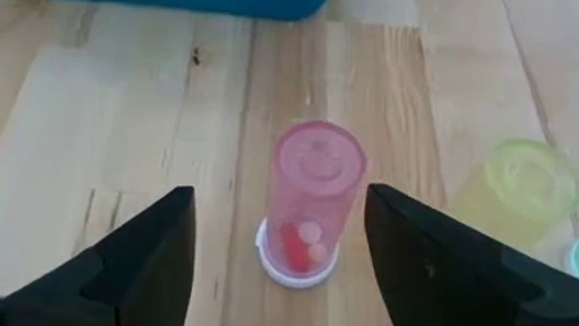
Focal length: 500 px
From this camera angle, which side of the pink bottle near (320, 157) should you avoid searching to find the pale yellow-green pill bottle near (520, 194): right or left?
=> left
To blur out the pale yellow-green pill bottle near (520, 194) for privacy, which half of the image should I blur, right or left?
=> right
